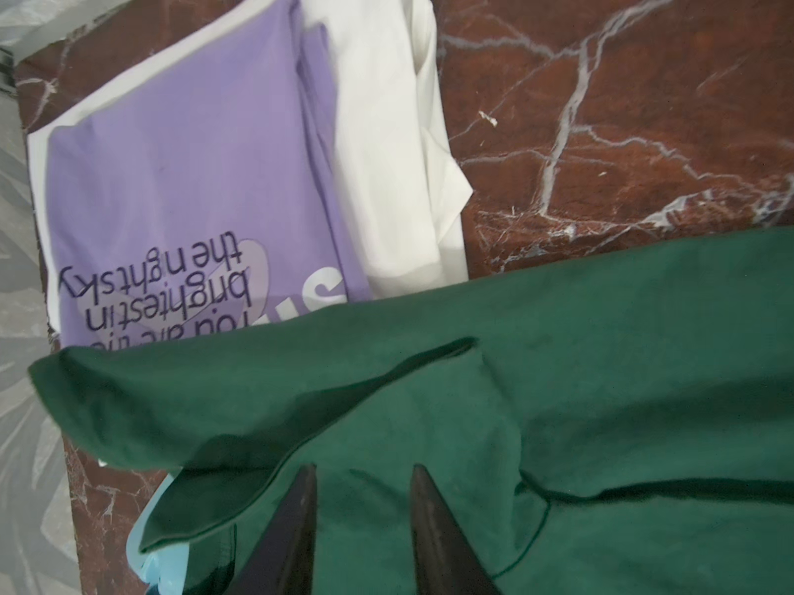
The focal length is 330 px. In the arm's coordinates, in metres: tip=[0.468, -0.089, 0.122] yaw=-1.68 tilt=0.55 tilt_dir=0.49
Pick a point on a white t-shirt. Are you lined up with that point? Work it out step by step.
White t-shirt: at (405, 191)
Spot straight below the gripper: (409, 402)
Error right in the image ≈ -0.003 m
Error up in the image ≈ 0.101 m
Image right, in the arm's axes = (cos(yaw), sin(yaw)) = (cos(-1.68), sin(-1.68)) = (-0.109, -0.994)
Image up, in the arm's axes = (-sin(yaw), cos(yaw)) = (0.994, -0.109)
Move = error right × image right + error up × image up = -0.003 × (-0.109, -0.994) + 0.101 × (0.994, -0.109) = (0.101, -0.008) m
Target = tip + move = (0.468, -0.089) + (0.101, -0.008) = (0.569, -0.097) m
Length of the move = √(0.101² + (-0.008)²) = 0.101 m
Lined up (within 0.02 m)? 0.101 ≥ 0.02, so no
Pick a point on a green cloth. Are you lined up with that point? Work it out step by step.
Green cloth: at (610, 397)
Spot straight below the gripper: (409, 402)
Error right in the image ≈ 0.097 m
Error up in the image ≈ 0.001 m
Image right, in the arm's axes = (cos(yaw), sin(yaw)) = (cos(-1.68), sin(-1.68)) = (-0.109, -0.994)
Image up, in the arm's axes = (-sin(yaw), cos(yaw)) = (0.994, -0.109)
Move = error right × image right + error up × image up = 0.097 × (-0.109, -0.994) + 0.001 × (0.994, -0.109) = (-0.010, -0.097) m
Target = tip + move = (0.468, -0.089) + (-0.010, -0.097) = (0.458, -0.186) m
Length of the move = √((-0.010)² + (-0.097)²) = 0.098 m
Lined up (within 0.02 m)? 0.098 ≥ 0.02, so no
